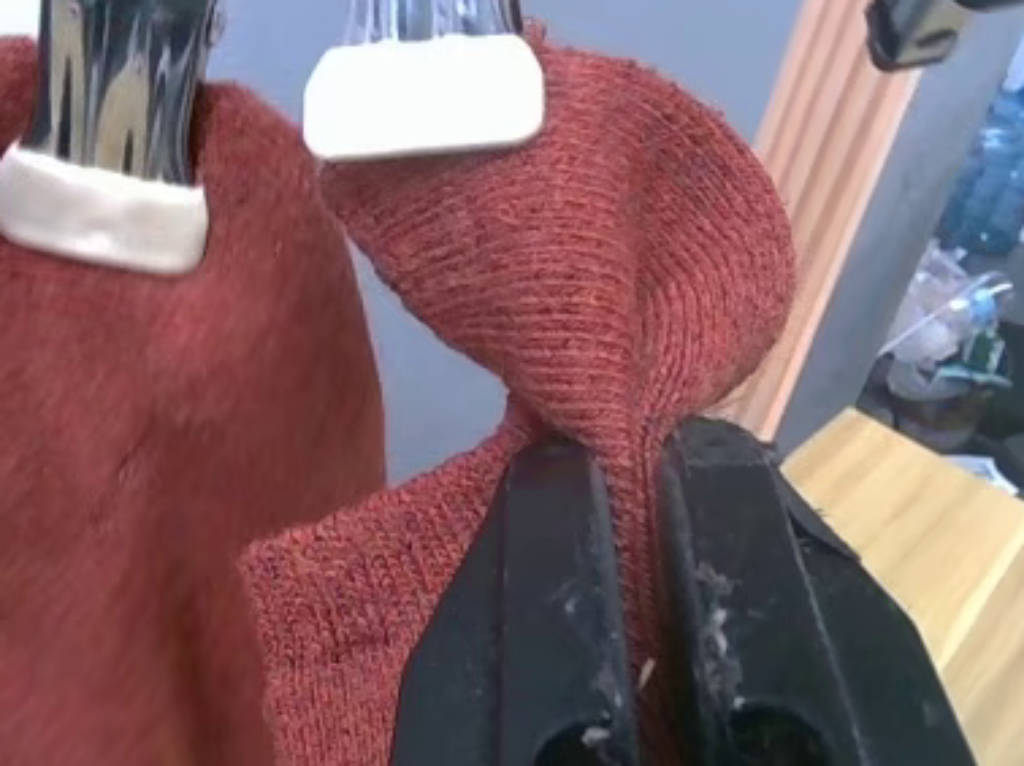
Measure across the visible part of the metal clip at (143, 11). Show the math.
True size ≈ 1.6 cm
Opposite edges: (43, 0), (215, 19)
Size in the image = √((215 - 43)² + (19 - 0)²) = 173 px
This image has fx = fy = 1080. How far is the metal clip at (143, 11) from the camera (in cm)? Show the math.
Depth = focal length × true size / size in the image = 1080 × 1.6 / 173 = 10.0 cm
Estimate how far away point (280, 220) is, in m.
0.125
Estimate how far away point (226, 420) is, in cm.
12.5
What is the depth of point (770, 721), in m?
0.064
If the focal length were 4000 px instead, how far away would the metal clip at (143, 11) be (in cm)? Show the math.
Depth = focal length × true size / size in the image = 4000 × 1.6 / 173 = 37.0 cm
